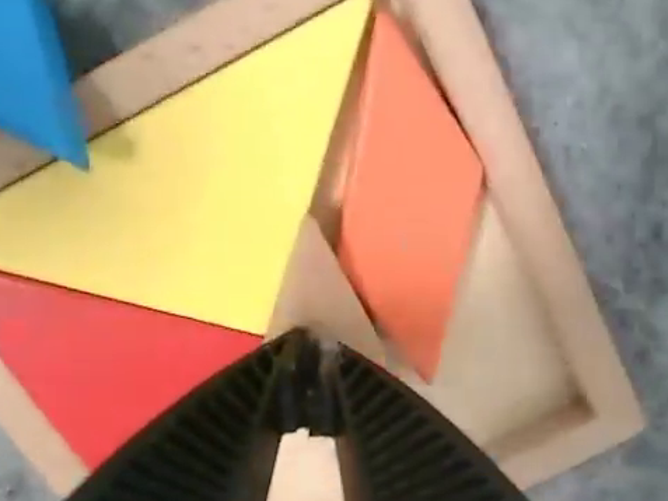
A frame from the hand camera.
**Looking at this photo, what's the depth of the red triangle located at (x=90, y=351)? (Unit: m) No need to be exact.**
0.13

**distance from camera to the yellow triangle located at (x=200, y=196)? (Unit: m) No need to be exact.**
0.12

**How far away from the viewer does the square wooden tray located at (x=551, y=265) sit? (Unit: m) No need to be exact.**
0.13

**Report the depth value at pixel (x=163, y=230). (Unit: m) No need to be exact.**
0.12

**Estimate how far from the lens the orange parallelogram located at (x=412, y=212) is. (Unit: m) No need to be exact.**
0.12

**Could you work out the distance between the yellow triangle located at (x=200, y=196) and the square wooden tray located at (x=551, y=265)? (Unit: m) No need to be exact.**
0.07

